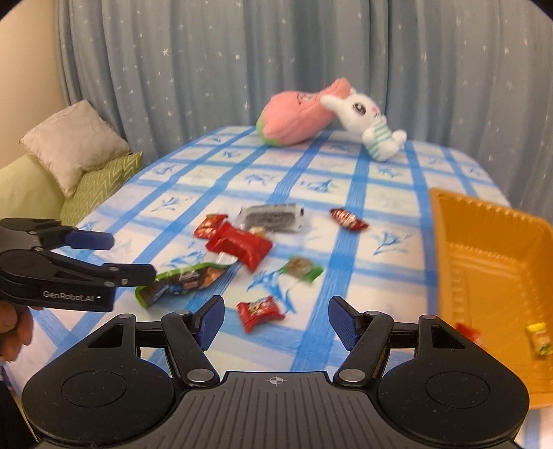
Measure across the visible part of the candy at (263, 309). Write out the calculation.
Actual span ≈ 3.6 cm
Opposite edges: (240, 319), (277, 304)
Span in pixels = √((277 - 240)² + (319 - 304)²) = 40 px
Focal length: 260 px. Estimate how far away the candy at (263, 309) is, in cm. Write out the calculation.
Depth = focal length · actual span / span in pixels = 260 · 3.6 / 40 = 23.4 cm
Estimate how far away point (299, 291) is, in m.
0.253
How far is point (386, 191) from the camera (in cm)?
39.2
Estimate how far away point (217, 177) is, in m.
0.466
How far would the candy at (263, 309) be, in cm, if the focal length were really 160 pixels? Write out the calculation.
Depth = focal length · actual span / span in pixels = 160 · 3.6 / 40 = 14.4 cm
